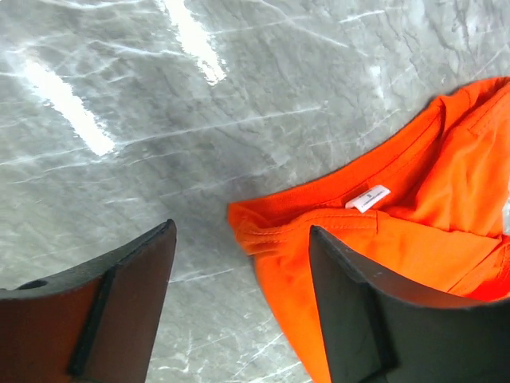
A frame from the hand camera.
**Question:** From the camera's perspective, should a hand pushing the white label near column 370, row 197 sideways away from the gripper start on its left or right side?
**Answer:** Left.

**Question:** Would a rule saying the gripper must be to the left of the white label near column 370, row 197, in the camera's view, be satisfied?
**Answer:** Yes.

